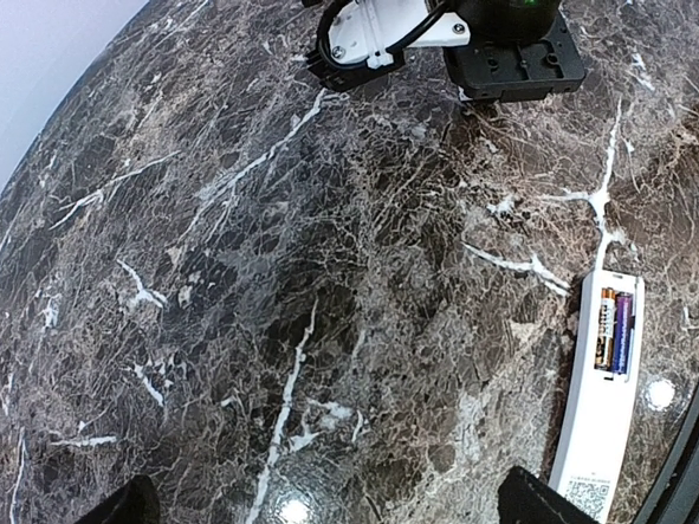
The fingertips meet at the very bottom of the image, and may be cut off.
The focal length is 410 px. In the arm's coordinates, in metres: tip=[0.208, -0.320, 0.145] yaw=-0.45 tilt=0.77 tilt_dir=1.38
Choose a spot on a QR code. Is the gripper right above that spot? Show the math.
QR code: pixel (587, 493)
Where the gripper would land: (386, 450)
Gap right in the image ~ 0.108 m
Gap up in the image ~ -0.032 m
Image right, in the arm's axes = (cos(yaw), sin(yaw)) = (cos(-0.45), sin(-0.45)) = (0.900, -0.435)
Image up, in the arm's axes = (-sin(yaw), cos(yaw)) = (0.435, 0.900)
Move = gap right * image right + gap up * image up = 0.108 * (0.900, -0.435) + (-0.032) * (0.435, 0.900) = (0.083, -0.076) m
Goal = tip + move = (0.208, -0.320) + (0.083, -0.076) = (0.291, -0.396) m
Distance to move = sqrt(0.083**2 + (-0.076)**2) = 0.113 m
Lined up (within 0.02 m)? 0.113 >= 0.02, so no
